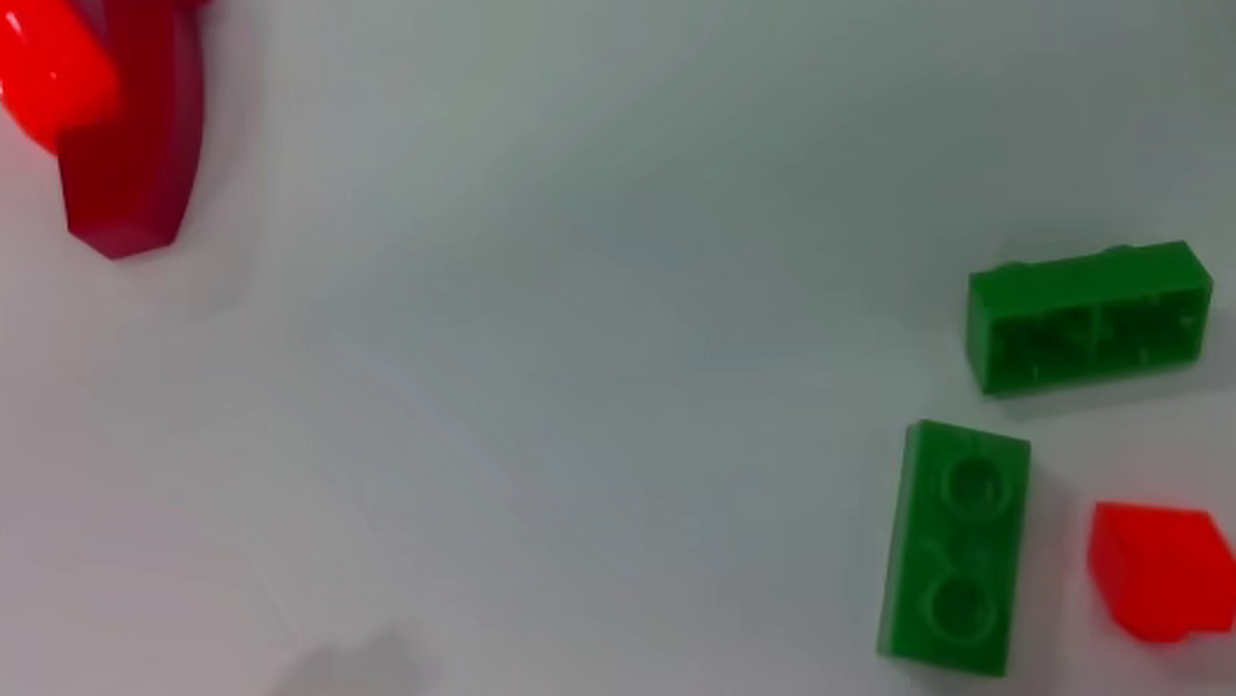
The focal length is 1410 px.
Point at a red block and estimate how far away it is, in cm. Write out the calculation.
Position in the image: (1169, 578)
Edges: (1159, 642), (1171, 510)
Size in the image = √((1171 - 1159)² + (642 - 510)²) = 133 px
Physical size ≈ 1.7 cm
Depth = focal length × physical size / size in the image = 1410 × 1.7 / 133 = 18.0 cm
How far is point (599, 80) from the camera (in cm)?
21.7
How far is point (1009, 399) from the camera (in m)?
0.202
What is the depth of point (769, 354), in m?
0.204
